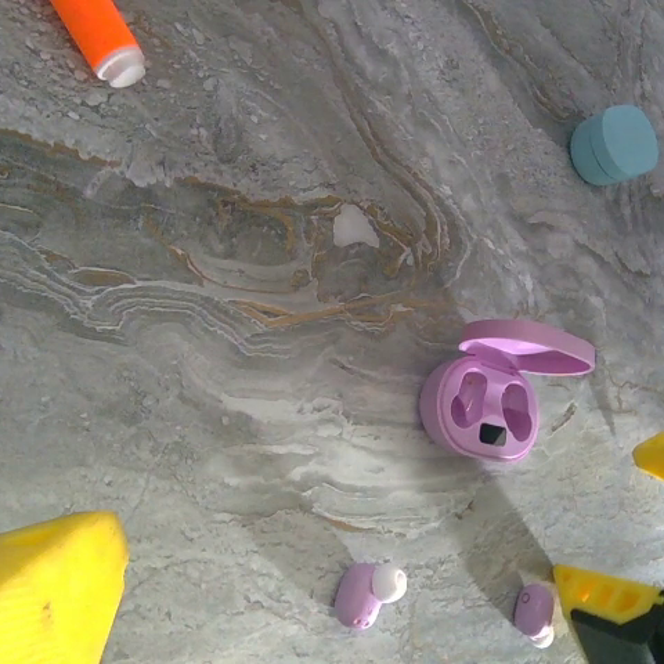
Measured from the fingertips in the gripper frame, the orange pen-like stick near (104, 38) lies 3 inches to the left, 3 inches up and 4 inches forward.
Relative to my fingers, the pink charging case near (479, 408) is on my right.
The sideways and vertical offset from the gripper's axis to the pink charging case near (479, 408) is 1 inch to the right and 2 inches down.
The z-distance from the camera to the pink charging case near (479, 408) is 9 inches.
